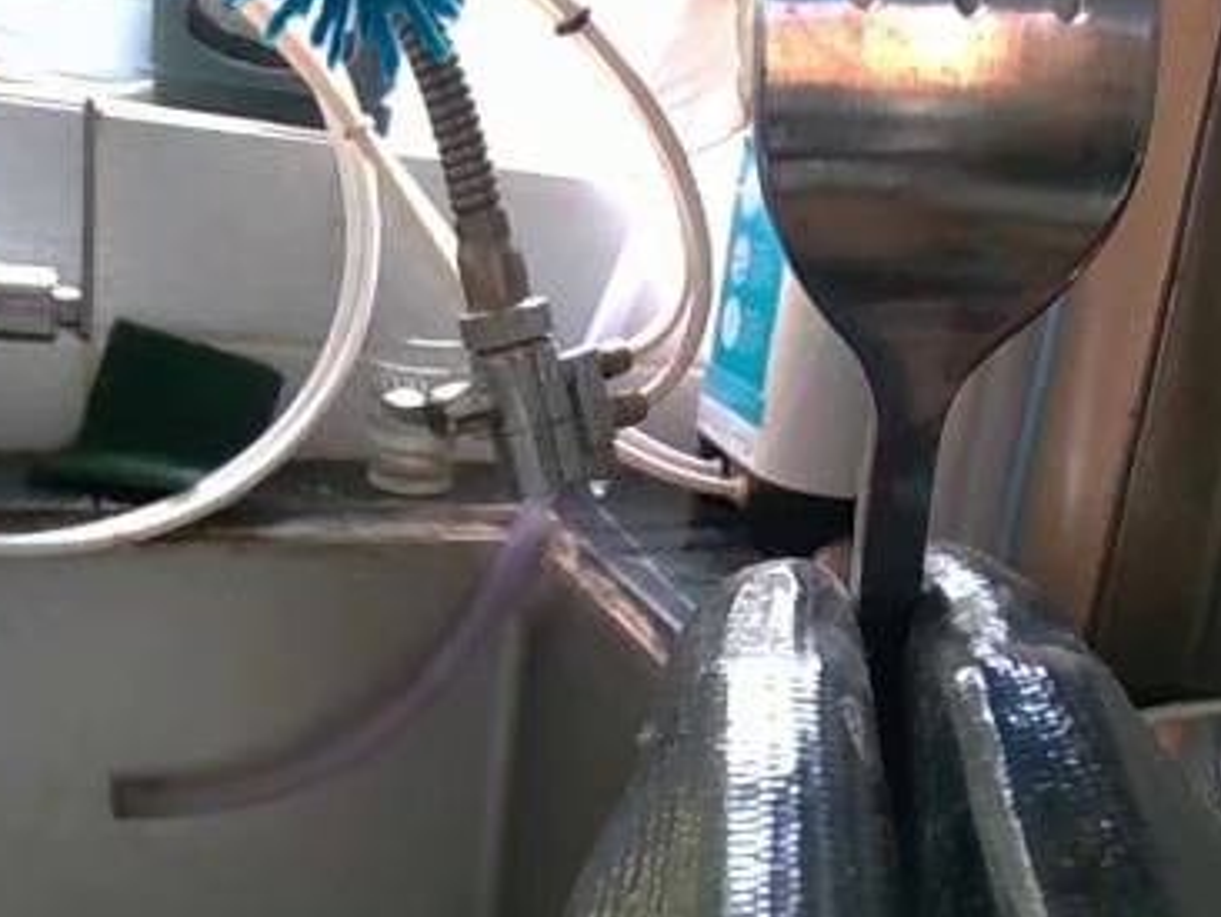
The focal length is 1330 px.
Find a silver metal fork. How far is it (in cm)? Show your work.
Location: (949, 125)
Edges: (769, 200), (1123, 197)
Apparent span = sqrt((1123 - 769)^2 + (200 - 197)^2) = 354 px
Real span: about 2.6 cm
Distance from the camera = focal length * real span / apparent span = 1330 * 2.6 / 354 = 9.8 cm
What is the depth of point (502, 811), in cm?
53.3
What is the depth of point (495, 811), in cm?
53.7
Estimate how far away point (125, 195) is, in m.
0.469
